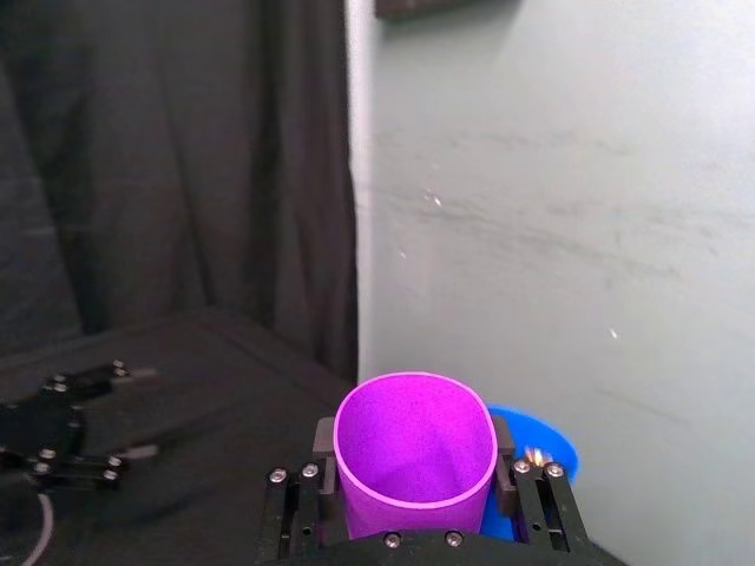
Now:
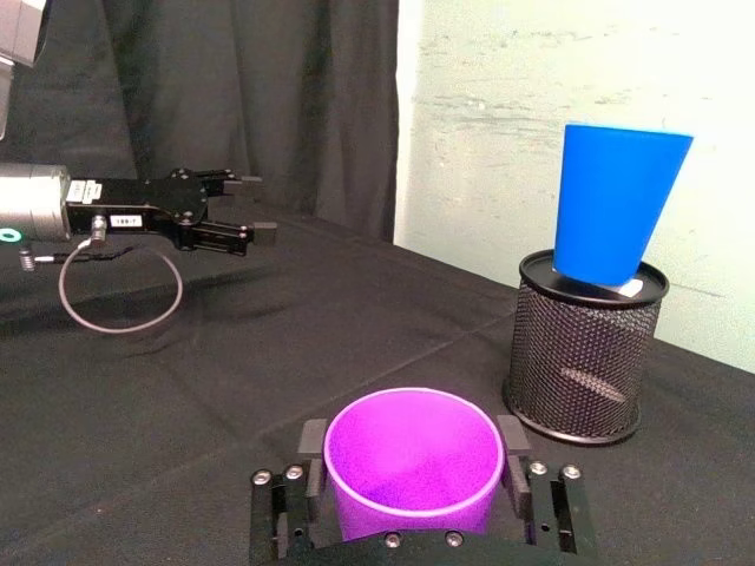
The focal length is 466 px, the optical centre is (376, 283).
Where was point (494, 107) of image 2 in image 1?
[450, 205]
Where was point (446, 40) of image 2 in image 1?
[399, 133]
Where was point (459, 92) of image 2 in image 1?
[415, 185]
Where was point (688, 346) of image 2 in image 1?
[660, 472]
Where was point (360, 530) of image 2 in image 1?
on the gripper
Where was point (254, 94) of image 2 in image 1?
[200, 199]
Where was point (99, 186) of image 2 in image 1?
out of view
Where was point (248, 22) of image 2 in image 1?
[189, 130]
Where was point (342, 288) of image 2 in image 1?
[264, 459]
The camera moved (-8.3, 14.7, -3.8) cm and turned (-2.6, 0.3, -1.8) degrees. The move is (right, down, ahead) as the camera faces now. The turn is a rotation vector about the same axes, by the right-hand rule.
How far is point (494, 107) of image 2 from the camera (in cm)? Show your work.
Same point in image 1: (450, 205)
Lens distortion: small
Corrected for the turn = (450, 205) rotated by (2.6, -0.3, 1.8) degrees = (451, 186)
Disparity in y = 186 − 107 = 79 px
Pixels from centre = 186 − 283 = -97 px
Depth = (focal length × move down − pixels from centre × move ahead) / disparity = (466 × 14.7 − (-97) × (-3.8)) / 79 = (6850.2 − 368.6) / 79 = 6481.6 / 79 = 82.0 cm
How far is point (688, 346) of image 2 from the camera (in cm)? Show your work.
Same point in image 1: (660, 472)
Lens distortion: small
Corrected for the turn = (660, 472) rotated by (2.6, -0.3, 1.8) degrees = (646, 456)
Disparity in y = 456 − 346 = 110 px
Pixels from centre = 456 − 283 = 173 px
Depth = (focal length × move down − pixels from centre × move ahead) / disparity = (466 × 14.7 − 173 × (-3.8)) / 110 = (6850.2 − (-657.4)) / 110 = 7507.6 / 110 = 68.3 cm
